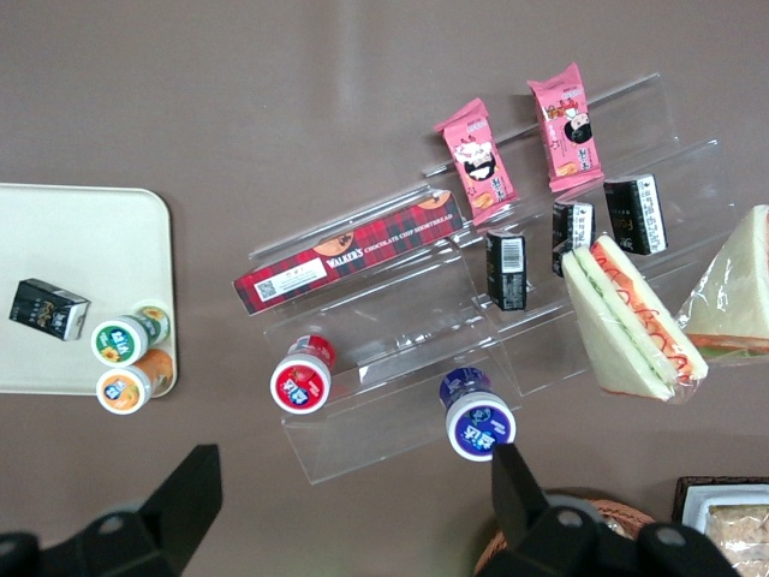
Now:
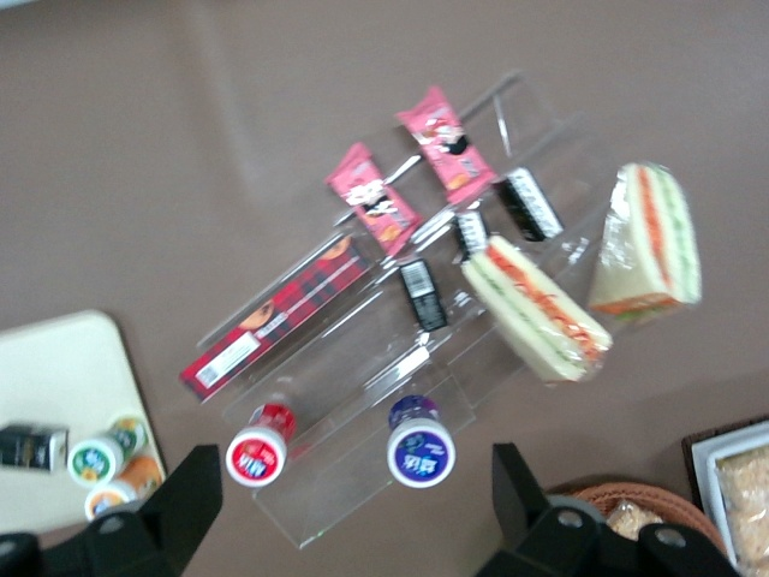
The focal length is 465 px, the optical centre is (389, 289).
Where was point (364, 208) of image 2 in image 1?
[468, 168]
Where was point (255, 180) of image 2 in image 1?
[355, 105]
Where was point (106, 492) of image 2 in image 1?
[123, 375]
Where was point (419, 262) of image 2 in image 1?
[519, 239]
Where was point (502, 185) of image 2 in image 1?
[621, 187]
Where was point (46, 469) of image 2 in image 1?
[60, 334]
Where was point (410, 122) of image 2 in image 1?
[539, 94]
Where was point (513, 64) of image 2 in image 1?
[651, 67]
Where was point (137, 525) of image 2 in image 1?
on the gripper
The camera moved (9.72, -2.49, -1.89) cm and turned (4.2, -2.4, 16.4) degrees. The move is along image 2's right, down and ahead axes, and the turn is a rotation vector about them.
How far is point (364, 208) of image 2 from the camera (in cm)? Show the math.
Match in image 1: (468, 168)
Lens distortion: small
With the camera's turn undone = (468, 168) rotated by (-4.2, 2.4, -16.4) degrees = (454, 183)
Disparity in x = 454 - 364 = 90 px
Pixels from centre = 454 - 389 = 65 px
Depth = (focal length * move right - pixels from centre * move ahead) / disparity = (465 * 9.72 - 65 * (-1.89)) / 90 = (4519.8 - (-122.85)) / 90 = 4642.65 / 90 = 51.6 cm
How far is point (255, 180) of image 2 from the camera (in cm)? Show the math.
Match in image 1: (355, 105)
Lens distortion: small
With the camera's turn undone = (355, 105) rotated by (-4.2, 2.4, -16.4) degrees = (331, 157)
Disparity in x = 331 - 255 = 76 px
Pixels from centre = 331 - 389 = -58 px
Depth = (focal length * move right - pixels from centre * move ahead) / disparity = (465 * 9.72 - (-58) * (-1.89)) / 76 = (4519.8 - 109.62) / 76 = 4410.18 / 76 = 58.0 cm
